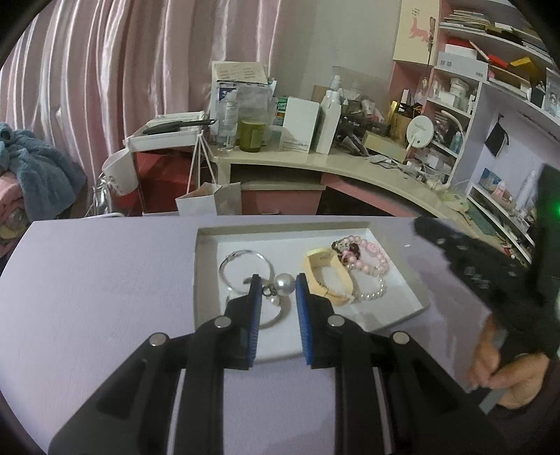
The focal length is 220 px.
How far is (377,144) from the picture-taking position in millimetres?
831

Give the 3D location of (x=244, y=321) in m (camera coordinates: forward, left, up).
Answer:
(0.079, 0.014, -0.037)

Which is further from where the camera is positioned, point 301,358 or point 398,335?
point 301,358

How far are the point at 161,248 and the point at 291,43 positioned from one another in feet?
3.17

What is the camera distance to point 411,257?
347mm

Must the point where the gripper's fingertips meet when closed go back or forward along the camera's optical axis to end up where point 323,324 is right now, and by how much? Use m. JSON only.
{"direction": "back", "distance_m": 0.053}

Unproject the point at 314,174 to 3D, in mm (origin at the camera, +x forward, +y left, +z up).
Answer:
(770, -130, 200)

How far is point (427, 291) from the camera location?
0.941ft

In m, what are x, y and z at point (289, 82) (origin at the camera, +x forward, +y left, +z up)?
(0.827, -0.050, 0.673)

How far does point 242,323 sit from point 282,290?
2.08 inches

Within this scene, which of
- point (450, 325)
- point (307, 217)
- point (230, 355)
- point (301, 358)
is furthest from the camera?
point (307, 217)

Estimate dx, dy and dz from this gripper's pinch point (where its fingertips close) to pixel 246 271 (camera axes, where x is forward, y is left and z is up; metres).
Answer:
(0.144, 0.042, -0.021)

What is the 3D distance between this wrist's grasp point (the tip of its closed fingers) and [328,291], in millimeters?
133

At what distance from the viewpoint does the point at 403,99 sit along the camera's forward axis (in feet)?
3.05

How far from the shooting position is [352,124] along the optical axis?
2.863ft

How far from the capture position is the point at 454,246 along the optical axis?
0.372ft

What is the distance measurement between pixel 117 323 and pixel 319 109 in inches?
31.92

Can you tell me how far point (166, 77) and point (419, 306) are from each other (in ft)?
3.34

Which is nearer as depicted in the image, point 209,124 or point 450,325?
point 450,325

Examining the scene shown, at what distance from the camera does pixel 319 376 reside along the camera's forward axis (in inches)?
7.05

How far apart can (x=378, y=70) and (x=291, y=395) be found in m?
1.33

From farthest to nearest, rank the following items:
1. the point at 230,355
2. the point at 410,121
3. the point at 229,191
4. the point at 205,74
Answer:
the point at 410,121, the point at 205,74, the point at 229,191, the point at 230,355

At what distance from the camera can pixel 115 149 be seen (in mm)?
688

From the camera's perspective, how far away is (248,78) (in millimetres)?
611

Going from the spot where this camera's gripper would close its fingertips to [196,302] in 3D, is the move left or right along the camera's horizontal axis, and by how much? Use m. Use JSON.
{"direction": "left", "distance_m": 0.088}

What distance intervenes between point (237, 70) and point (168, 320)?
0.76 metres
